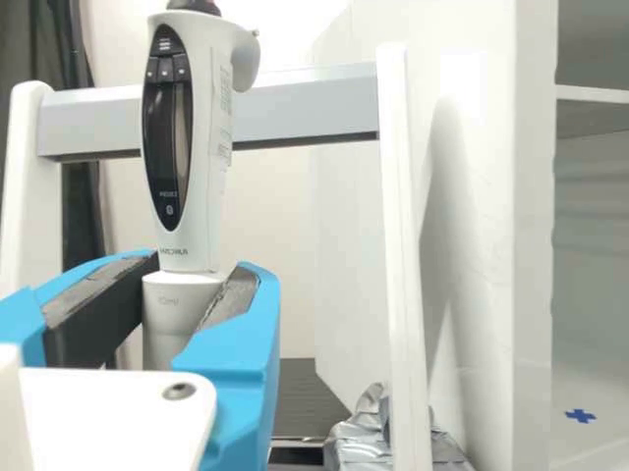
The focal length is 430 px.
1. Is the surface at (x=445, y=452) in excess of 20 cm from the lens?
Yes
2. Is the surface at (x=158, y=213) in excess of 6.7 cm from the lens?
Yes
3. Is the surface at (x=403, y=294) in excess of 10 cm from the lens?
Yes
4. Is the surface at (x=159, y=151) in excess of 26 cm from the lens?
No
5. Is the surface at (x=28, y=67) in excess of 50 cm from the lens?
Yes
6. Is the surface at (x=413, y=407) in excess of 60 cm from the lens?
No
